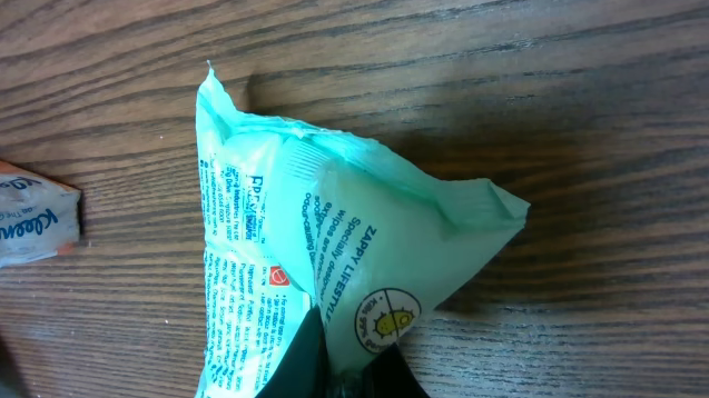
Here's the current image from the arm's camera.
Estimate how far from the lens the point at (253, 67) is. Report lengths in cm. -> 11 centimetres
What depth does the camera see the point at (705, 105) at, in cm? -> 8 centimetres
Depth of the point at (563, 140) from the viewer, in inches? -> 3 inches
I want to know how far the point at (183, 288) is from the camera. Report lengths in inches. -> 5 inches
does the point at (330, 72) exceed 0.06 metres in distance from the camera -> yes
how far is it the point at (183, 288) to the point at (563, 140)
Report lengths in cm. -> 13 centimetres
